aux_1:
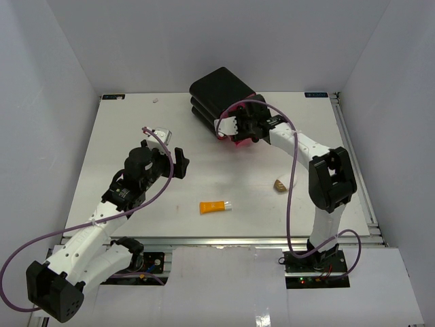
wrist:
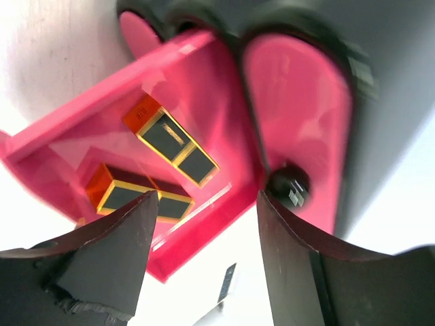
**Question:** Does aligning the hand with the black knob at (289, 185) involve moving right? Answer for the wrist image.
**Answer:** Yep

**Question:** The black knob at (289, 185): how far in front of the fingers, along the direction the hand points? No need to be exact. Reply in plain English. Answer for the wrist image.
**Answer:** Looking down the gripper's axis, the fingertips are behind the black knob at (289, 185) by 1cm.

